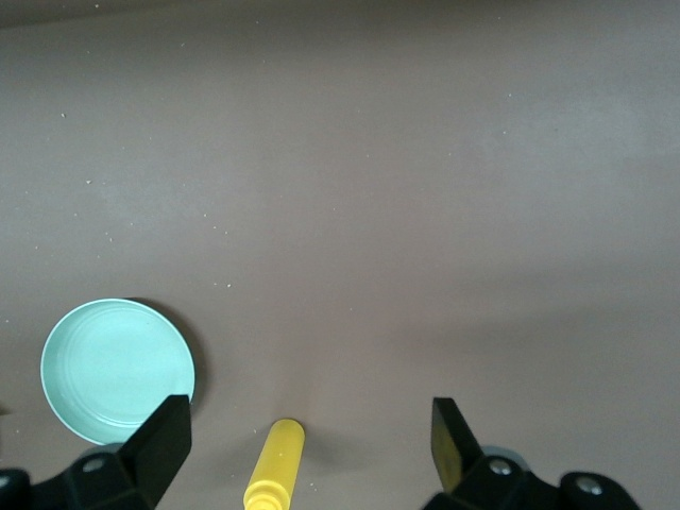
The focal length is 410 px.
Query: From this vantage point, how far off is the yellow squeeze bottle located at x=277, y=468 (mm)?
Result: About 443 mm.
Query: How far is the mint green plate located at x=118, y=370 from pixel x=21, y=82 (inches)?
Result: About 15.3 in.
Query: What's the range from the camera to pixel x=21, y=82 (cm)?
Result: About 51.5 cm.
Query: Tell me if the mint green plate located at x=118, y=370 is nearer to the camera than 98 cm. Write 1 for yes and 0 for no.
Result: 1
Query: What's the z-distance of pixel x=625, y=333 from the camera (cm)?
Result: About 53.5 cm.
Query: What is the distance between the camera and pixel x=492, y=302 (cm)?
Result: About 53.3 cm.
